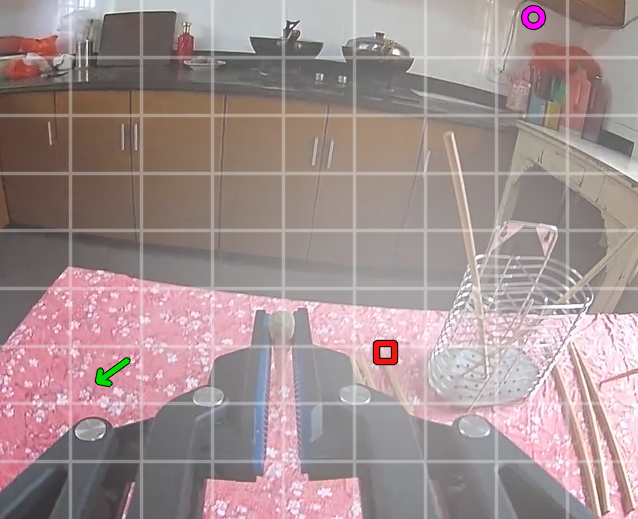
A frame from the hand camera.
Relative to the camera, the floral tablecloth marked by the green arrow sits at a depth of 1.0 feet.
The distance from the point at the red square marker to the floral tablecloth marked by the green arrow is 0.9 feet.
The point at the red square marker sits 1.3 feet from the camera.
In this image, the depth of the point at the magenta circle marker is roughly 5.1 feet.
